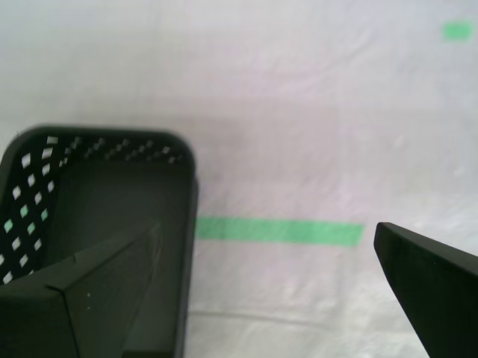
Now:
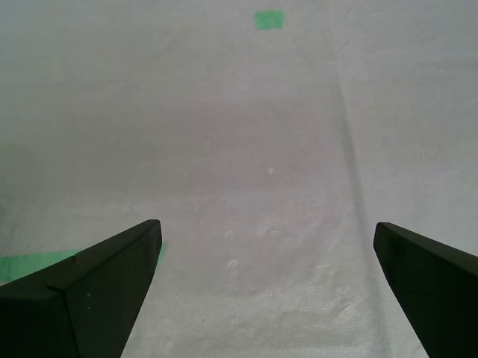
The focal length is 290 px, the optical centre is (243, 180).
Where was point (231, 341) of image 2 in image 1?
hidden
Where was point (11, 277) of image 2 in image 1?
[225, 237]
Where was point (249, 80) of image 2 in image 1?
[437, 87]
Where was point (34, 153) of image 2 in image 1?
[243, 129]
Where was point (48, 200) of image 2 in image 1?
[256, 173]
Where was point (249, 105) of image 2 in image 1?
[437, 110]
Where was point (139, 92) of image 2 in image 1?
[336, 86]
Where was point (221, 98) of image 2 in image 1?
[411, 101]
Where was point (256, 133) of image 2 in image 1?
[444, 137]
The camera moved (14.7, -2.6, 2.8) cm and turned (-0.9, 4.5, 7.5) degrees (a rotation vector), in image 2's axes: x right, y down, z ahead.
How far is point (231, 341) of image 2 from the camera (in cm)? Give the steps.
In image 1: hidden, so can't triangulate
Depth by eye ≈ 21.3 cm
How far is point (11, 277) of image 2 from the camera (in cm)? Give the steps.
In image 1: (225, 237)
Lens distortion: small
Without the rotation = (225, 237) rotated by (0.9, -4.5, -7.5) degrees = (209, 236)
Shift in x = 209 - 11 = 198 px
Pixels from centre = 209 - 243 = -34 px
Depth = (focal length · move right - pixels from centre · move ahead) / shift = (290 · 14.7 - (-34) · 2.8) / 198 = (4263 - (-95.2)) / 198 = 4358.2 / 198 = 22.0 cm
